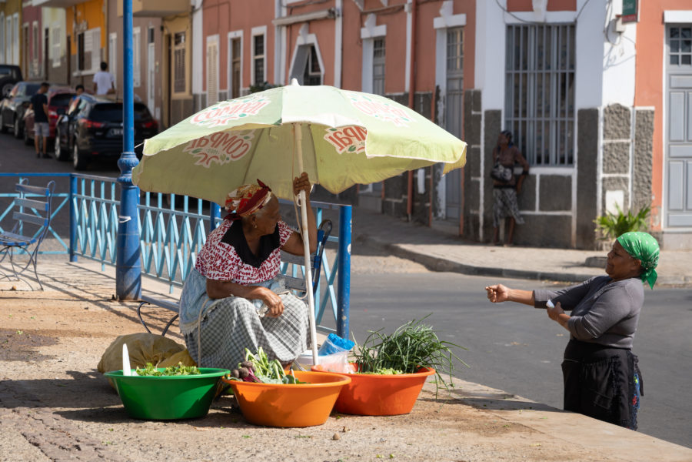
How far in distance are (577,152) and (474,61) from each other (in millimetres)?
2219

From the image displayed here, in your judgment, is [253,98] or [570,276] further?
[570,276]

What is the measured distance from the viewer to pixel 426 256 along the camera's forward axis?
15547mm

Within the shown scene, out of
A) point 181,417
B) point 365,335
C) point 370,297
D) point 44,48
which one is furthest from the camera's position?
point 44,48

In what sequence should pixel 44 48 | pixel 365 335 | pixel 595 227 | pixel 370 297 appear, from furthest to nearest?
pixel 44 48, pixel 595 227, pixel 370 297, pixel 365 335

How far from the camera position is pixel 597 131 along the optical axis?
642 inches

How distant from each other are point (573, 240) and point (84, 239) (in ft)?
24.5

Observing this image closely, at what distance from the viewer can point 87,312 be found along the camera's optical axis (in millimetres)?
9672

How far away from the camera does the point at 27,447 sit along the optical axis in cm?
510

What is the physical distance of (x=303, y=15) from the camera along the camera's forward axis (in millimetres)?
23734

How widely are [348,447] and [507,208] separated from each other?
11.8 meters

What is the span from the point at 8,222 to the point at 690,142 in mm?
11145

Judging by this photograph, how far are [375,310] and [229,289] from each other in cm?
488

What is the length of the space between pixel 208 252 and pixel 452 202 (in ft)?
41.5

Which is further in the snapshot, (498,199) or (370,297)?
(498,199)

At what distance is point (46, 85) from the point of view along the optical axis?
100 feet

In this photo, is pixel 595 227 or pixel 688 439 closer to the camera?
pixel 688 439

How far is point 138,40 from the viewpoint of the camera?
35.7m

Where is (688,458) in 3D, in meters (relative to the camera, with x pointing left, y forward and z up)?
(-1.62, 5.17, -1.07)

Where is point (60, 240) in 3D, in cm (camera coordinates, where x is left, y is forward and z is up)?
(345, 1324, -12)

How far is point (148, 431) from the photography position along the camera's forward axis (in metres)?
5.49

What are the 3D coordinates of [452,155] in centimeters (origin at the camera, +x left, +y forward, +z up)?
(-58, 592, 41)

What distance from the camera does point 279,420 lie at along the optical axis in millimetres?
5641
